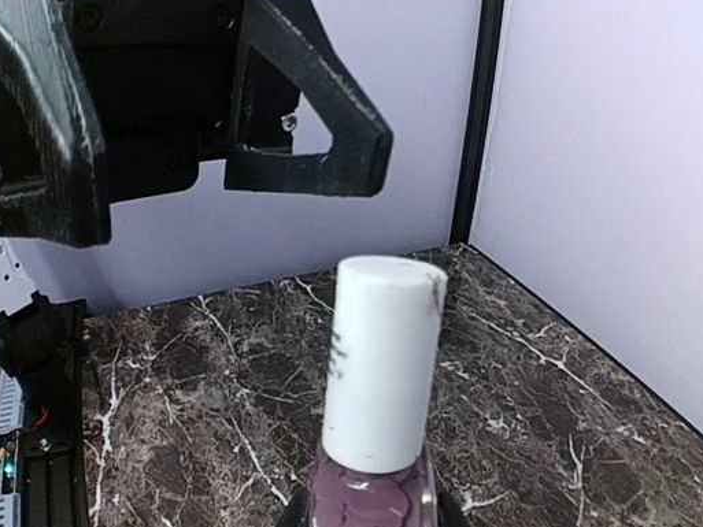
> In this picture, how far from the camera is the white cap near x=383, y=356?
6.1 cm.
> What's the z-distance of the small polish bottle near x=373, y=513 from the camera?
Estimated at 6.5 cm.
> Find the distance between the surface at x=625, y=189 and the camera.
I'd estimate 59.1 cm.
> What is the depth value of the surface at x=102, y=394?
Estimated at 51.5 cm.
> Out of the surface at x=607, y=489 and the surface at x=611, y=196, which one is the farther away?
The surface at x=611, y=196, I'd say.
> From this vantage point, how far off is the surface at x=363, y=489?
Looks like 6.7 cm.
